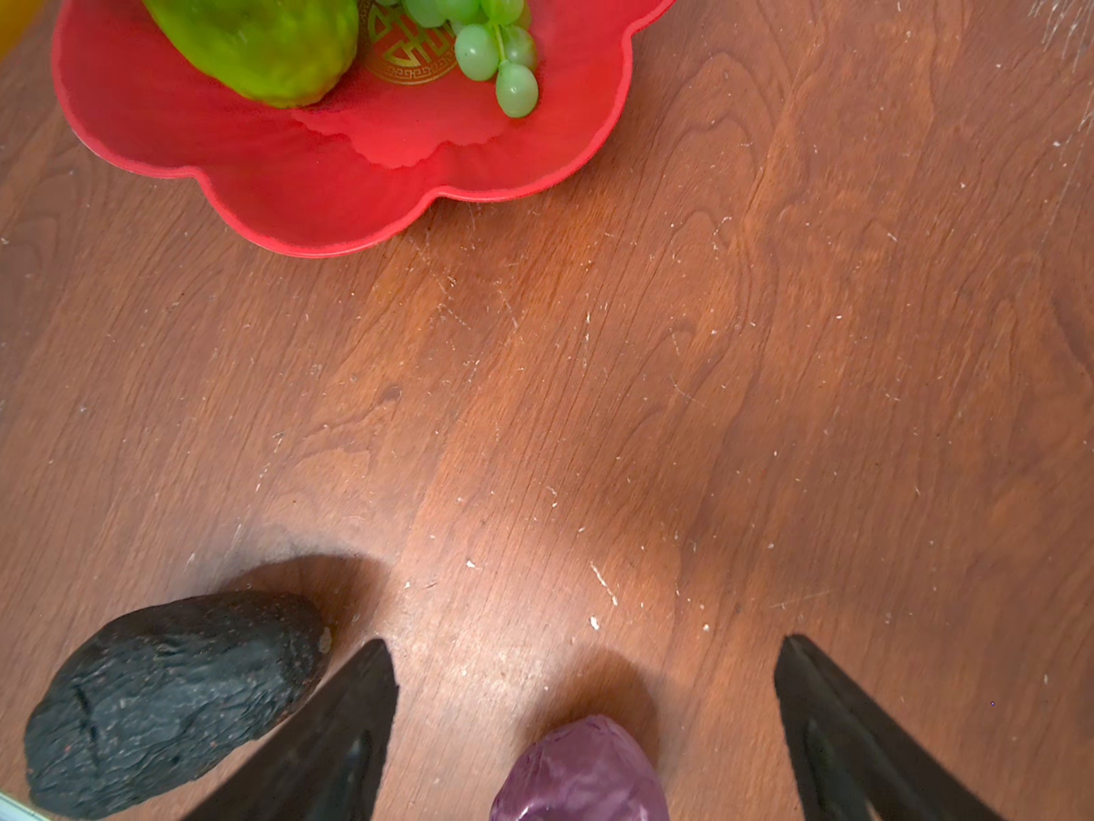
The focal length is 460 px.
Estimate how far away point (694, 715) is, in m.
0.19
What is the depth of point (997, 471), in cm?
19.8
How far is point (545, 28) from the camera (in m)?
0.22
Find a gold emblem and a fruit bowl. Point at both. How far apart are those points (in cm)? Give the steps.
Gold emblem: at (404, 53), depth ≈ 22.0 cm
Fruit bowl: at (318, 178), depth ≈ 20.2 cm
Offset across the image ≈ 7.1 cm
Depth offset = 22.0 - 20.2 = 1.8 cm
Distance = sqrt(offset across the image^2 + depth offset^2) = sqrt(7.1^2 + 1.8^2) = 7.3 cm
